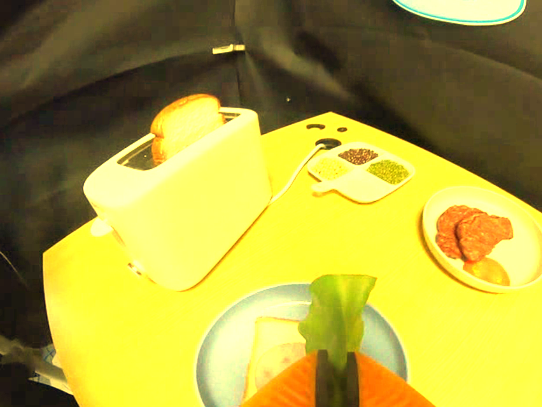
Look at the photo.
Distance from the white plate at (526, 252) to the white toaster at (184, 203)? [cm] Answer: about 44.7 centimetres
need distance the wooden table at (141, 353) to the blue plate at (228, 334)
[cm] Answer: about 12.1 centimetres
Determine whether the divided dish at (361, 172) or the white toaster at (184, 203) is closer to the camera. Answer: the white toaster
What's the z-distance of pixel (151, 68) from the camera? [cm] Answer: about 72.1 centimetres
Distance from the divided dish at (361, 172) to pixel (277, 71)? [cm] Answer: about 59.7 centimetres
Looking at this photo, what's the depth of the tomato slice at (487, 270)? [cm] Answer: about 26.9 centimetres
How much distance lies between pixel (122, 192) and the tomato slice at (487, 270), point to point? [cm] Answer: about 41.5 centimetres
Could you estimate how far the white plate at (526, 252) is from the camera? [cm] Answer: about 27.9 centimetres
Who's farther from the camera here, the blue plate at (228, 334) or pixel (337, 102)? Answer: pixel (337, 102)
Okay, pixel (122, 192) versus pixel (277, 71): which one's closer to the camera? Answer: pixel (122, 192)
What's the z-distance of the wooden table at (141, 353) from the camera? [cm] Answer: about 26.4 centimetres
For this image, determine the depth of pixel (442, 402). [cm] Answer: about 16.9 centimetres
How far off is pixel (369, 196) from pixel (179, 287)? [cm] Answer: about 30.2 centimetres
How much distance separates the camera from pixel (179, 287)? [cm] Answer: about 31.2 centimetres
